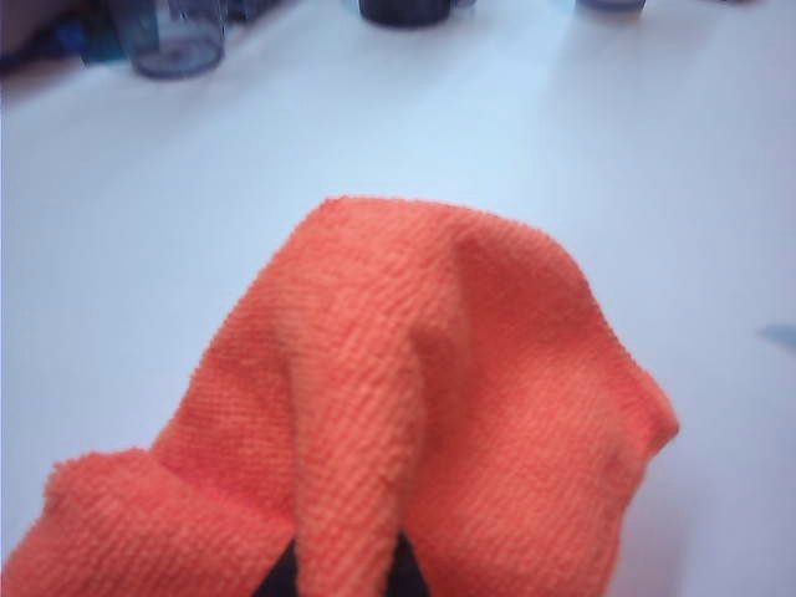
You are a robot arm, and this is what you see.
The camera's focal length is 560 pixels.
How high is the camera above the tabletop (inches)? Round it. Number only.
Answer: 7
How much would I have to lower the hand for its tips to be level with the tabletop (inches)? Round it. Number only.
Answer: 3
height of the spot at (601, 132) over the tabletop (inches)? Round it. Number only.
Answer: 0
